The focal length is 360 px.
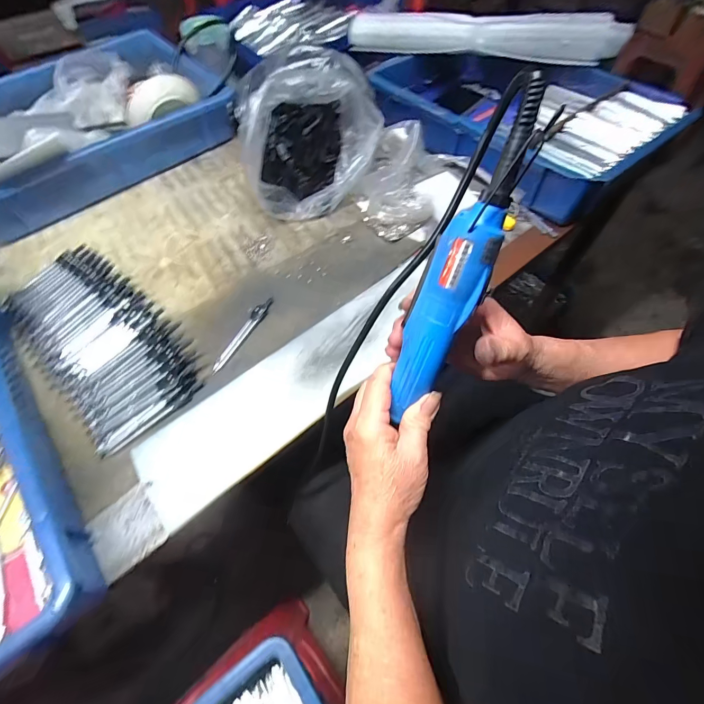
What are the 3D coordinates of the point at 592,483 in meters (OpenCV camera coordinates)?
(0.139, 0.076, 0.209)

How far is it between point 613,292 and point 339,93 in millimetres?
1133

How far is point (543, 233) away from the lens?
49.3 cm

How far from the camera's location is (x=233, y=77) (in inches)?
27.19

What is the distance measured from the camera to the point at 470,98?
2.296 ft

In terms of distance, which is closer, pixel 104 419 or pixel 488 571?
pixel 488 571

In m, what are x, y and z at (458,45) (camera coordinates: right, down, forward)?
(0.168, -0.485, 0.580)

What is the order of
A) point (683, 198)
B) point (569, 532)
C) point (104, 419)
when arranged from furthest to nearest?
point (683, 198)
point (104, 419)
point (569, 532)

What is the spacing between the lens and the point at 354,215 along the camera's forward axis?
1.728ft

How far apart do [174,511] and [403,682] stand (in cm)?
22.8

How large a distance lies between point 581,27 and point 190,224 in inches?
24.83

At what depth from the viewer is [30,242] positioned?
503 mm

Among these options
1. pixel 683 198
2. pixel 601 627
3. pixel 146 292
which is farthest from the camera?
pixel 683 198

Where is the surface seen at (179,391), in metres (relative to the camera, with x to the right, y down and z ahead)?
(-0.182, 0.042, 0.379)

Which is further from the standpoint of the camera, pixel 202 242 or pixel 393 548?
pixel 202 242

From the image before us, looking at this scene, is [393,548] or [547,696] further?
[393,548]

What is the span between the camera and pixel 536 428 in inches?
11.14

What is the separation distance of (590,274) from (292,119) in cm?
105.9

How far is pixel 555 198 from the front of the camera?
47.9 cm

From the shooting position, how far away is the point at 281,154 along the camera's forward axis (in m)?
0.56

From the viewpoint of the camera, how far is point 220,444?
14.00 inches

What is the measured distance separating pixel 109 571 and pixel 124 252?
39.4cm

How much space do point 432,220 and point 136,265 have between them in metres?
0.41
